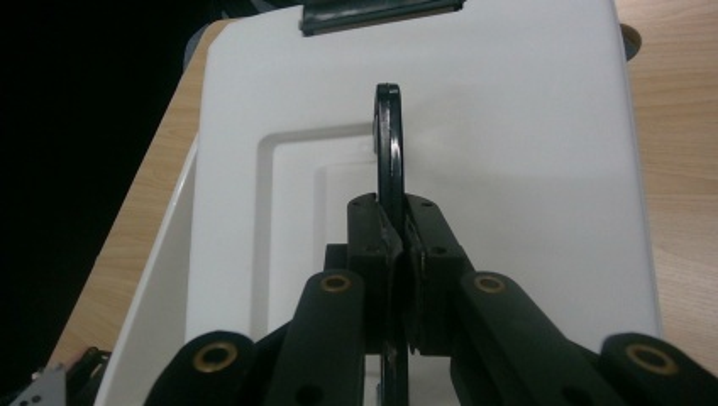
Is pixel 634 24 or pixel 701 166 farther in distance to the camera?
pixel 634 24

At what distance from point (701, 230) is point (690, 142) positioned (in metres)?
0.070

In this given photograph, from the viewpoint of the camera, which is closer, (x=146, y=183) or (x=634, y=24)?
(x=634, y=24)

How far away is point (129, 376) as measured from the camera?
250 mm

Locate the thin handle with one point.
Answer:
(386,137)

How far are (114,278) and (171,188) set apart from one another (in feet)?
0.426

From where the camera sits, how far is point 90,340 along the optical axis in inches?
16.96

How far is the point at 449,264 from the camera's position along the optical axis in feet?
0.248

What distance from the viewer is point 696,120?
0.929ft

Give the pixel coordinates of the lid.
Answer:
[527,137]

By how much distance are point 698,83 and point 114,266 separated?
0.628m

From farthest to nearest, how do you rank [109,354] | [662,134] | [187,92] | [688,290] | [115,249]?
[187,92] > [115,249] > [109,354] > [662,134] > [688,290]

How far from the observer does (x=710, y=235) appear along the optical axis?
0.255m

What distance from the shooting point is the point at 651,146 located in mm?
288

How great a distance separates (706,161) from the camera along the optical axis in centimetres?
27.1

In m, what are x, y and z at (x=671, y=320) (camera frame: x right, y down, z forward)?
(0.211, 0.080, 0.246)

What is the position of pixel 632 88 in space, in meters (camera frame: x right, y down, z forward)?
(0.232, -0.097, 0.309)

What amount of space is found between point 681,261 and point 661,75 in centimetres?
15.8

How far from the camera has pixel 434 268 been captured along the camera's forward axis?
0.076m
